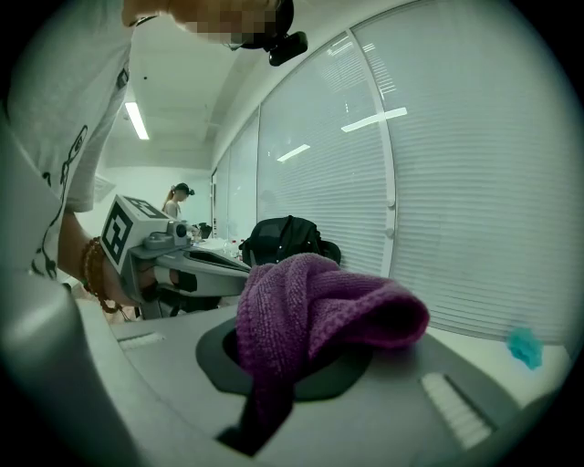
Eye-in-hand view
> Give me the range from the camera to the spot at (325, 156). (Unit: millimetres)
695 millimetres.
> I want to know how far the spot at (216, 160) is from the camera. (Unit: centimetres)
298.6 centimetres.
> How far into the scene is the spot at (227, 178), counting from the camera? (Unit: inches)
87.3 inches.
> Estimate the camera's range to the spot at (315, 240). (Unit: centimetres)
59.1 centimetres.
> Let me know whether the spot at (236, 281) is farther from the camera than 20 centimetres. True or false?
False.
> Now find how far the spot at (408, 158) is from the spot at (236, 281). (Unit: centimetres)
65.3 centimetres.
